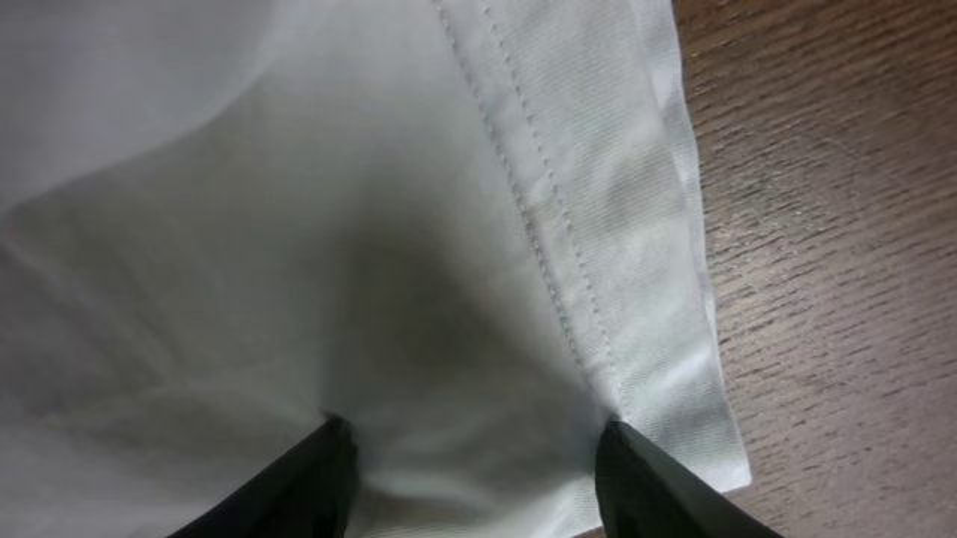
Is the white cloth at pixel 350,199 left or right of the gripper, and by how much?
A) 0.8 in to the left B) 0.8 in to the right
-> A
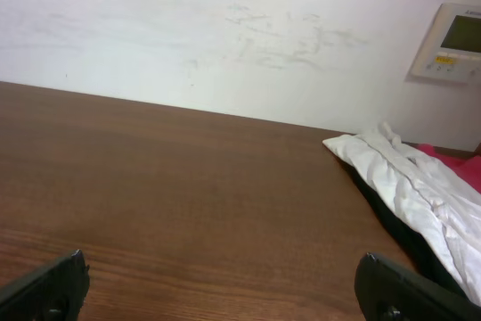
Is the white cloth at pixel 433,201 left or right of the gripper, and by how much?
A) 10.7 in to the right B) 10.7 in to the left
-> A
